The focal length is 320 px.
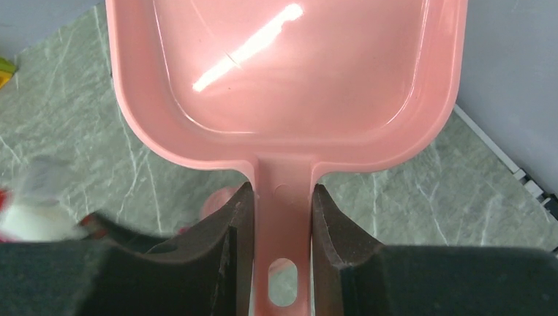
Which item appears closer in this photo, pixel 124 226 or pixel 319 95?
pixel 319 95

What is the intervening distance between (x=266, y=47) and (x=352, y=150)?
0.060 meters

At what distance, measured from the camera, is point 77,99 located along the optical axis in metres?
0.503

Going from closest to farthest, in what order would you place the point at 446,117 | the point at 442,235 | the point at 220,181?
the point at 446,117 < the point at 442,235 < the point at 220,181

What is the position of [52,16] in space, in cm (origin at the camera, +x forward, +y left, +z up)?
(52.3, 36.5, 22.8)

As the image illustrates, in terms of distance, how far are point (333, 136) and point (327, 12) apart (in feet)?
0.181

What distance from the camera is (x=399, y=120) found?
0.143 m

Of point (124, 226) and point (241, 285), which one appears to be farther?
point (124, 226)

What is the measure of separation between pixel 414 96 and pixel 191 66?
0.336ft

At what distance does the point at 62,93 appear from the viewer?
50.8cm

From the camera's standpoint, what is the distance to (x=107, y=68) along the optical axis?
0.511 metres

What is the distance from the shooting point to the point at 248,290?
0.379 feet

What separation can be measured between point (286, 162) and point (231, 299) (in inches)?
2.36

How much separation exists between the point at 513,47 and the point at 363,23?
0.278 meters

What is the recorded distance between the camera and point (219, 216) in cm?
10.4

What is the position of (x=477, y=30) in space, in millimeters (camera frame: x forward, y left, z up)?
(338, -222, 143)

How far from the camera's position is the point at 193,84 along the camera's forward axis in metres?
0.149

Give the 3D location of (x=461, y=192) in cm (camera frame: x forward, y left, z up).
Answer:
(39.5, -23.6, -4.5)

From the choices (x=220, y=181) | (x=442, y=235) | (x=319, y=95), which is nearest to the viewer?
(x=319, y=95)

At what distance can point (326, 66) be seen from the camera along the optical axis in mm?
142

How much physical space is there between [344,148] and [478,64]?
32.6cm

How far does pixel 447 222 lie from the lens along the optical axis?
1.275 ft

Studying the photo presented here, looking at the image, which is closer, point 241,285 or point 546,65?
point 241,285
